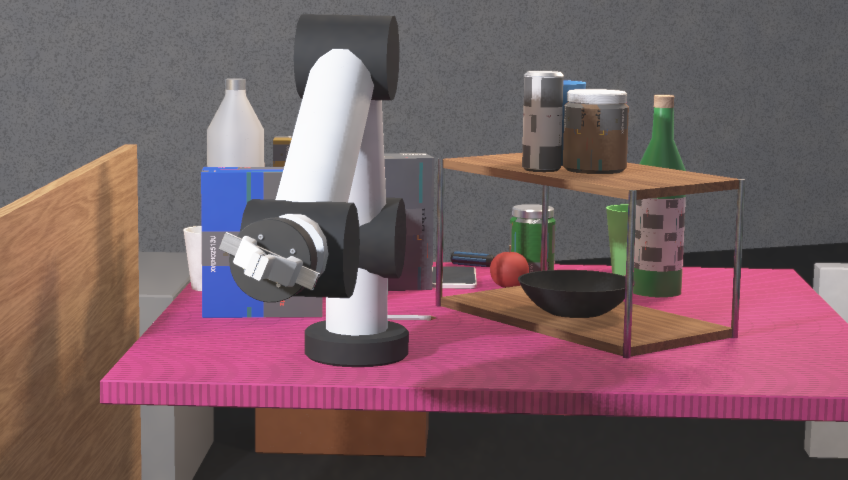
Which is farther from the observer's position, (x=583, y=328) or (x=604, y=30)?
(x=604, y=30)

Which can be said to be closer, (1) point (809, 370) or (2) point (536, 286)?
(1) point (809, 370)

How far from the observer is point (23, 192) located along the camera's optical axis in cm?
554.5

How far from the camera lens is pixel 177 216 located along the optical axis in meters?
5.765

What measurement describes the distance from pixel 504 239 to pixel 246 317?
4011 millimetres

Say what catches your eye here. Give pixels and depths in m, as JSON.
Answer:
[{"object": "can", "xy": [542, 121], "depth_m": 2.226}, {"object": "phone", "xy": [457, 277], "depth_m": 2.583}]

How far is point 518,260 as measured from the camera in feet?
8.285

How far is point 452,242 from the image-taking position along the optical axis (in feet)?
20.327

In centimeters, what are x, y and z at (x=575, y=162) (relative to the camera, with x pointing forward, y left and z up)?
(223.3, -20.5, 10.5)

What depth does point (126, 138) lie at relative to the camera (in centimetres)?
565.1

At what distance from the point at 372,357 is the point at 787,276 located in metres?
0.920

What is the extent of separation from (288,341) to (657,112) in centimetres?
69.1

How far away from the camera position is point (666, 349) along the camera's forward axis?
2.155 metres

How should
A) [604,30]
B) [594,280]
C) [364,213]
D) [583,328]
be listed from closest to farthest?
[364,213] < [583,328] < [594,280] < [604,30]

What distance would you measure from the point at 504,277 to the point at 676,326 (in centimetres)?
36.3

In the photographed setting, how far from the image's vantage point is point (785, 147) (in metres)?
6.711

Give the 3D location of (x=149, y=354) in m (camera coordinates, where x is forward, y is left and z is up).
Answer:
(2.087, 0.346, -0.145)

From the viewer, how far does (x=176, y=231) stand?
577.3cm
